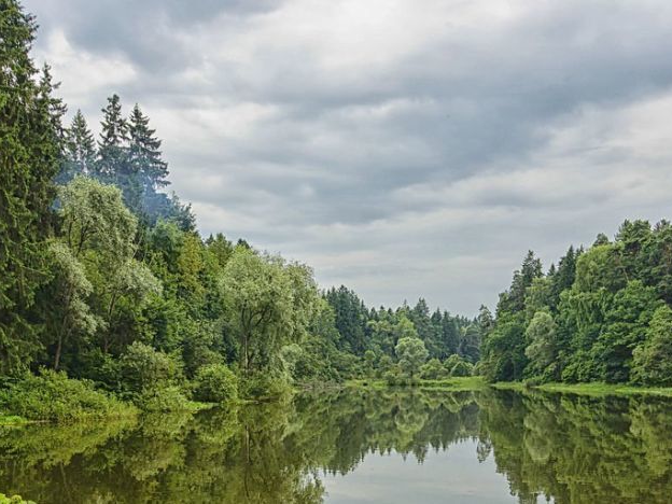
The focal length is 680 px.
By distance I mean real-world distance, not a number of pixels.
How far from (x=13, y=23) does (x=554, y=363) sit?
65.8 m

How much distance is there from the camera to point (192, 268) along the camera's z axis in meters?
55.2

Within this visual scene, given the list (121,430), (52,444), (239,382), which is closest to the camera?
(52,444)

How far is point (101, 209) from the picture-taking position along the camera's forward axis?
32.7 metres

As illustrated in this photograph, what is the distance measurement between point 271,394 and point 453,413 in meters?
13.1

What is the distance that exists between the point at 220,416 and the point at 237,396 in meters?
9.75

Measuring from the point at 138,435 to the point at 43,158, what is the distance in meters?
14.3

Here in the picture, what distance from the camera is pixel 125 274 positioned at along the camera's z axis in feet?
108

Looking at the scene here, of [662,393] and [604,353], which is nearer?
[662,393]

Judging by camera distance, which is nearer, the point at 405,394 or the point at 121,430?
the point at 121,430

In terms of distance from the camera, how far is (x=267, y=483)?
15720 mm

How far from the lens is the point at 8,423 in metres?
25.1

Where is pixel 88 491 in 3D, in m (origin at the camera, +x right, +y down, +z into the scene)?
(-4.93, 4.81, 14.02)

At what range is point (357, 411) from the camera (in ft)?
133

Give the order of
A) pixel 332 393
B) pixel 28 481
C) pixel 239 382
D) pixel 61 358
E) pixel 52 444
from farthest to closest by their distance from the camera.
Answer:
pixel 332 393, pixel 239 382, pixel 61 358, pixel 52 444, pixel 28 481

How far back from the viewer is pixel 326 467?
60.5 ft

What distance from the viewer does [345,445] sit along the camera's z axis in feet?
77.4

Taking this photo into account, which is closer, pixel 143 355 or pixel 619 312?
pixel 143 355

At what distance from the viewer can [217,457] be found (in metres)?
19.4

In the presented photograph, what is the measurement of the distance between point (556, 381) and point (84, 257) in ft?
195

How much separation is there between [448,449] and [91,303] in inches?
756

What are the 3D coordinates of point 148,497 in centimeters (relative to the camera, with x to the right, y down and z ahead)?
(-368, 483, 1371)

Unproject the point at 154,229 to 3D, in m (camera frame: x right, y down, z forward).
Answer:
(-15.47, -1.89, 59.62)
